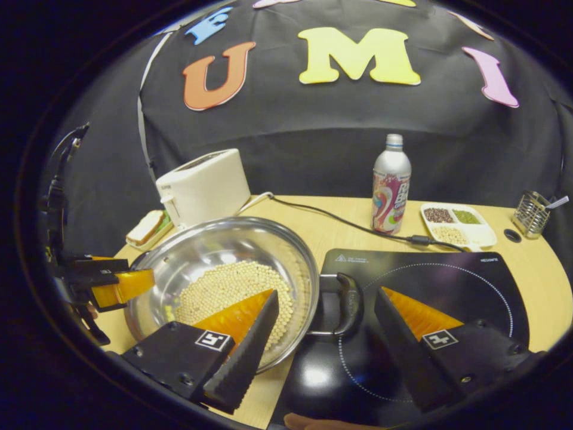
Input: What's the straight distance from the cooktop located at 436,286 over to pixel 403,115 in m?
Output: 0.510 m
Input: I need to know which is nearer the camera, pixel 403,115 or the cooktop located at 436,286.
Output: the cooktop located at 436,286
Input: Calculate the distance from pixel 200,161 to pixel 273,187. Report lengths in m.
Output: 0.286 m
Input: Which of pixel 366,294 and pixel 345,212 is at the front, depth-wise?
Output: pixel 366,294
